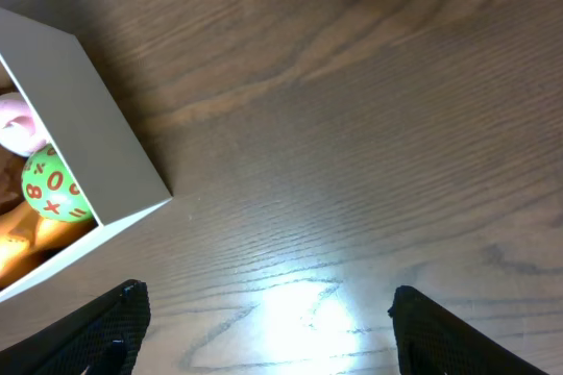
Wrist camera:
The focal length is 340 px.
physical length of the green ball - 5 cm
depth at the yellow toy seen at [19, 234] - 29 cm
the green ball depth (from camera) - 24 cm
